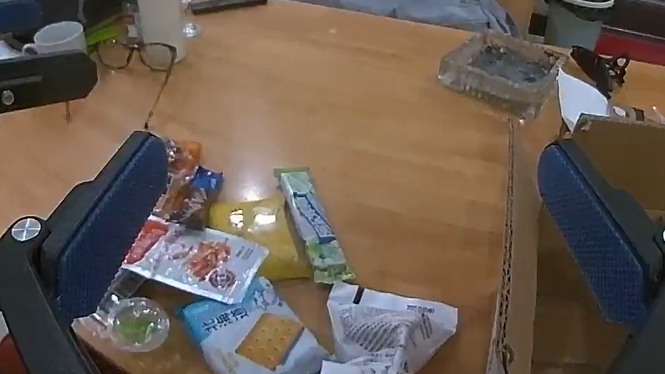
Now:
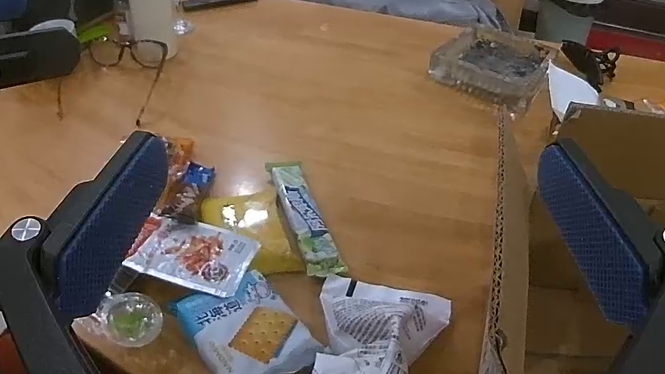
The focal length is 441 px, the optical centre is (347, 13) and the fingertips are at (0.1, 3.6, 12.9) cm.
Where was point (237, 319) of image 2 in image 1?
[244, 326]
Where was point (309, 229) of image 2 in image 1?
[316, 236]
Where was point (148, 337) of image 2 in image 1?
[154, 343]
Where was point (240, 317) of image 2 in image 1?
[247, 324]
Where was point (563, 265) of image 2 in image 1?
[570, 275]
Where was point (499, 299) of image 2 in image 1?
[506, 310]
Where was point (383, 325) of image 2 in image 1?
[390, 333]
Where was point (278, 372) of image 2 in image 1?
out of view
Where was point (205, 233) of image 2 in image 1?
[212, 239]
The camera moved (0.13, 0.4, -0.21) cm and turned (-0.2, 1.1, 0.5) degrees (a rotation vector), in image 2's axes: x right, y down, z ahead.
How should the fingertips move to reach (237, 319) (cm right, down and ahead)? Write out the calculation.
Same point in image 1: (244, 326)
Lens distortion: too large to triangulate
Depth ≈ 22.4 cm
Right of the camera ≈ -7.0 cm
Down from the camera ≈ 19.5 cm
Offset = (right, down, depth) - fingertips = (-7.0, 19.5, 22.4) - (0.1, 3.6, 12.9) = (-7.1, 15.9, 9.5) cm
Would the fingertips close on that exact spot? no
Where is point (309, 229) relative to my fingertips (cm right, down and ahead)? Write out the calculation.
Same point in image 1: (316, 236)
Lens distortion: too large to triangulate
Depth ≈ 33.7 cm
Right of the camera ≈ -3.2 cm
Down from the camera ≈ 18.1 cm
Offset = (right, down, depth) - fingertips = (-3.2, 18.1, 33.7) - (0.1, 3.6, 12.9) = (-3.3, 14.5, 20.8) cm
Would the fingertips close on that exact spot? no
